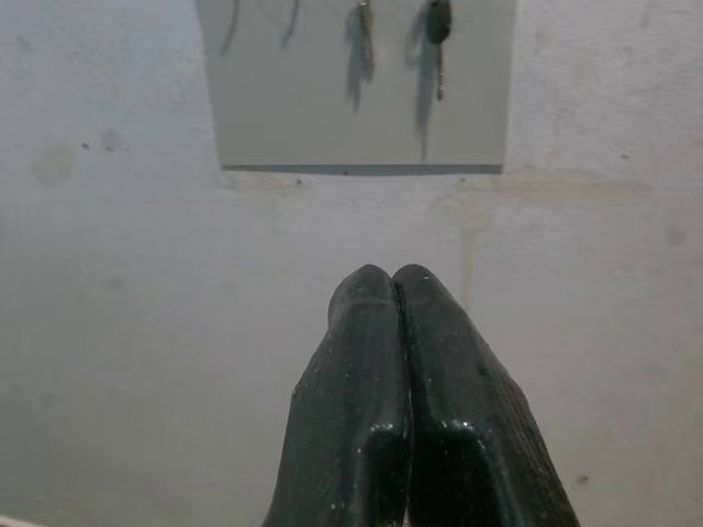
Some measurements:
### Estimate the true distance between point [219, 223] and point [526, 250].
Somewhere around 33.3 cm.

### Estimate the true distance between point [29, 197] and point [615, 435].
Somewhere around 75.1 cm.

### Estimate the true distance between point [115, 239] and point [445, 134].
Somewhere around 42.1 cm.

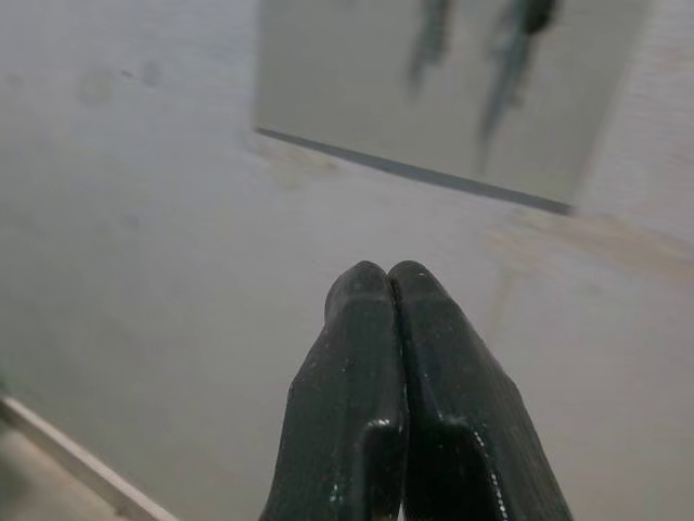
### Estimate the true distance between point [573, 154] and point [408, 105].
Somewhere around 12.1 cm.

### Estimate the true distance between point [551, 226] and point [493, 50].
Somewhere around 12.8 cm.

### Estimate the true distance between point [410, 432] and point [312, 390].
Somewhere around 1.5 cm.

